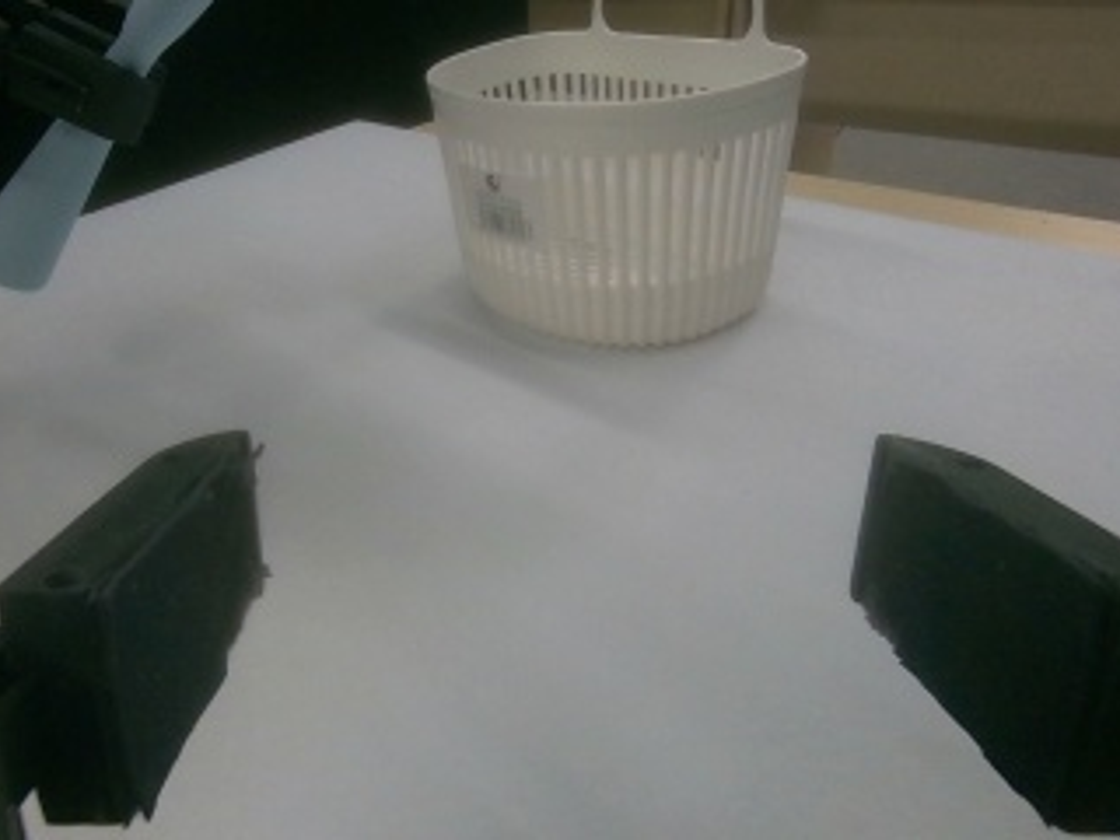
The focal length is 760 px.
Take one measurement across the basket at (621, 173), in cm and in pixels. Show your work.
Actual size: about 13.7 cm
Edge pixels: (446, 173), (785, 173)
Apparent size = 785 - 446 = 339 px
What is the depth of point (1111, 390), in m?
0.271
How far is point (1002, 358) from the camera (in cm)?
29.2
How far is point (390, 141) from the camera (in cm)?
59.1
